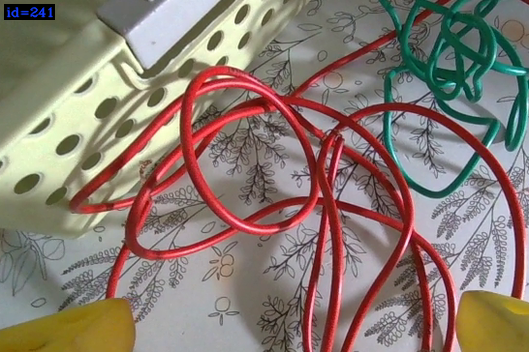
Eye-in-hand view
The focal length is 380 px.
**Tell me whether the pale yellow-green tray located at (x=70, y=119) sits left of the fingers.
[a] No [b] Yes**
[b] Yes

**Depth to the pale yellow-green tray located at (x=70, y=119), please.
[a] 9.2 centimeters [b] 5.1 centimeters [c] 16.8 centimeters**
[a] 9.2 centimeters

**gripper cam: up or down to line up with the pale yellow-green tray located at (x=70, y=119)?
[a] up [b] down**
[a] up

